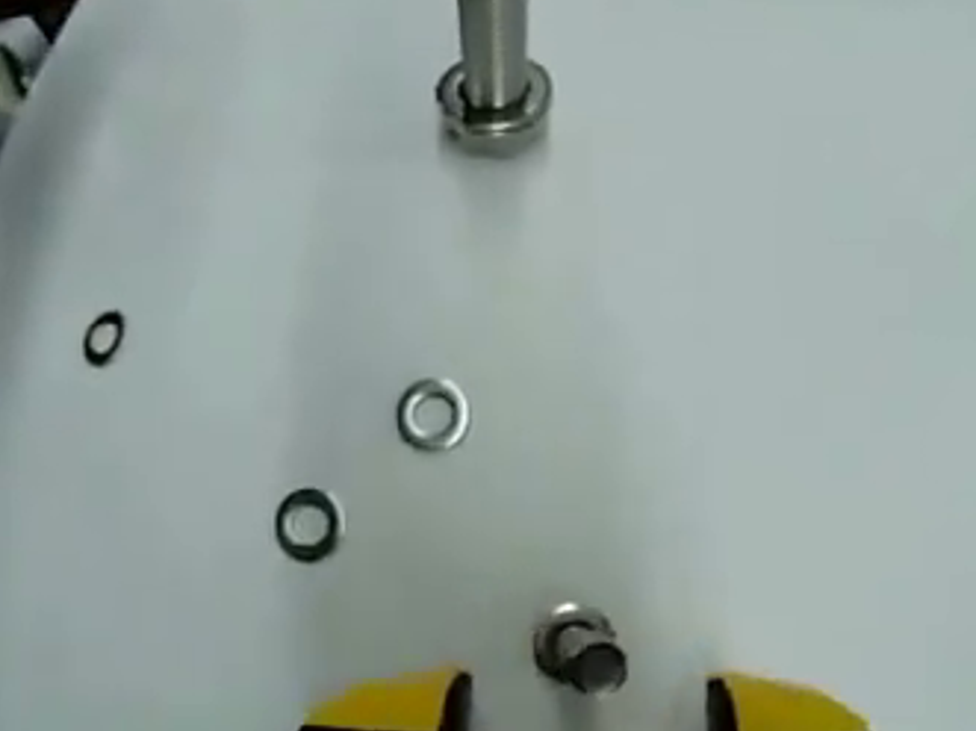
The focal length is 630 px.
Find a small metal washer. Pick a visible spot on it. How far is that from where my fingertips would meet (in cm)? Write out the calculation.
Where the fingertips would meet: at (580, 696), depth ≈ 12.5 cm
Small metal washer: at (431, 393), depth ≈ 16.2 cm
Ahead = object depth − fingertip depth = 16.2 − 12.5 = 3.7 cm
Right of the fingertips ≈ -3.8 cm
Down from the fingertips ≈ -6.6 cm
Straight-line distance = √(ahead² + right² + down²) = √(3.7² + (-3.8)² + (-6.6)²) = 8.5 cm
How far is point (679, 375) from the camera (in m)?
0.167
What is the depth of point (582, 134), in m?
0.191
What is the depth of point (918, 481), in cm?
16.2
